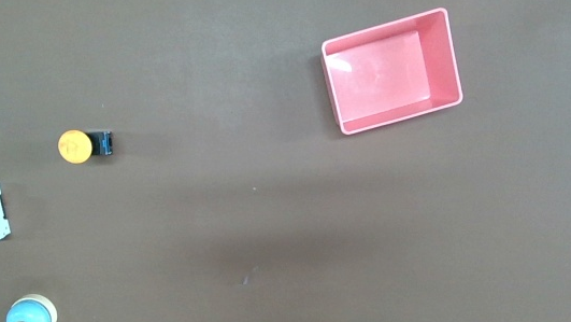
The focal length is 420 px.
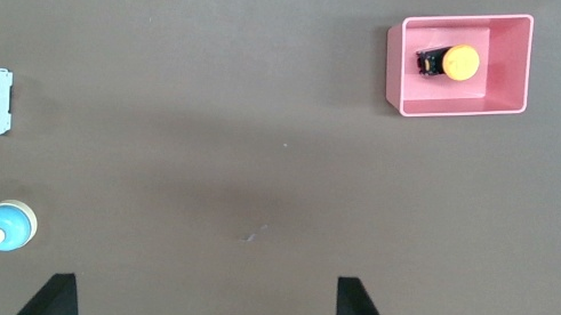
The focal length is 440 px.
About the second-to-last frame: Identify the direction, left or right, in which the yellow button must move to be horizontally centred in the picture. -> right
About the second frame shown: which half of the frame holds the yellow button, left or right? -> right
